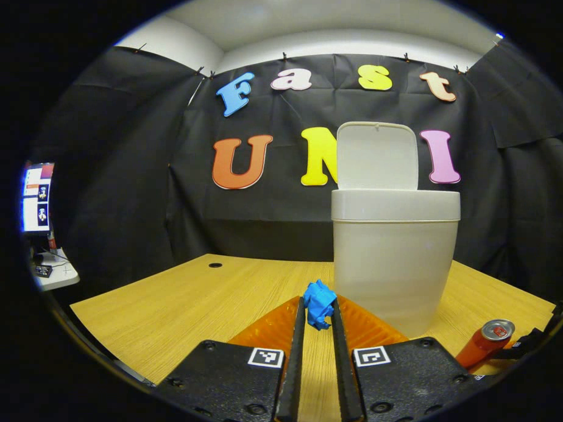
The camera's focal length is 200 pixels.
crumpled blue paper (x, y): (319, 304)
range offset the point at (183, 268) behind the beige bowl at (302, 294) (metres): No beige bowl visible
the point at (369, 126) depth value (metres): 0.354
